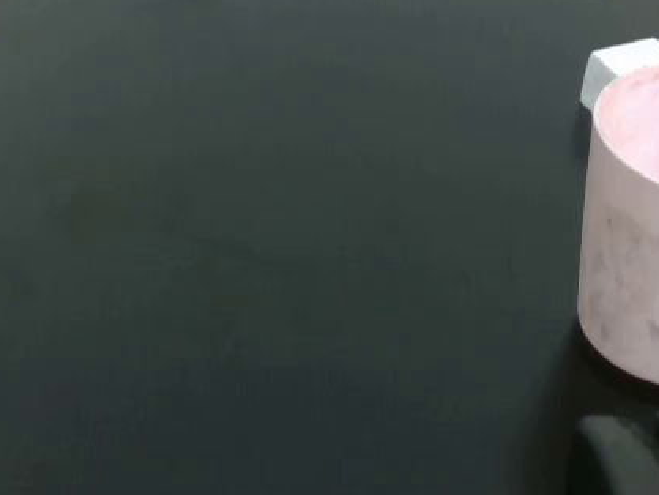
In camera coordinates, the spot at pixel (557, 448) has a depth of 30 centimeters.
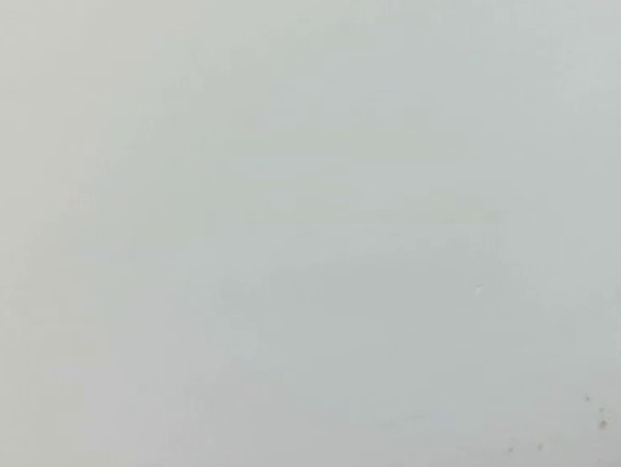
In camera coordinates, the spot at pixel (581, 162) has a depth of 53 centimeters.
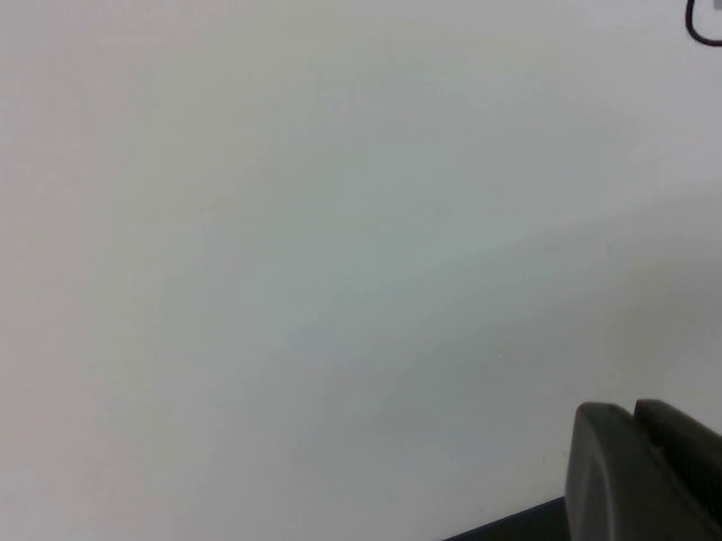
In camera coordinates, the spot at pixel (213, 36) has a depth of 44 centimeters.
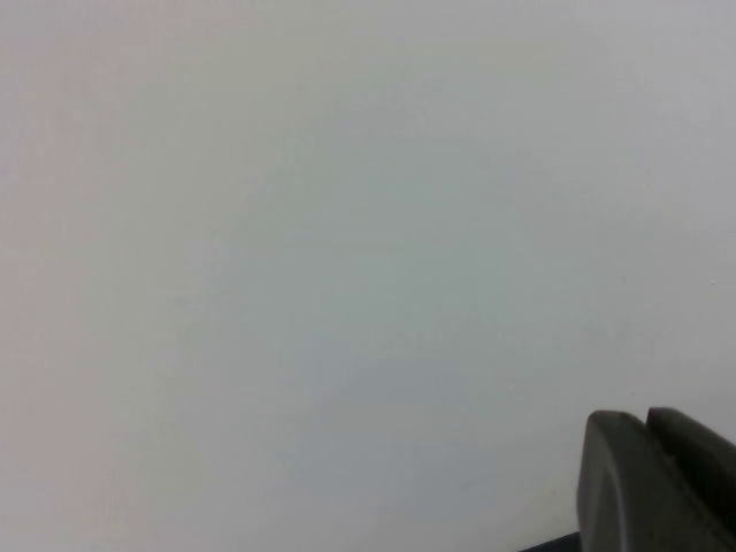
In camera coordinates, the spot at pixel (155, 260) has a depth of 48 centimeters.
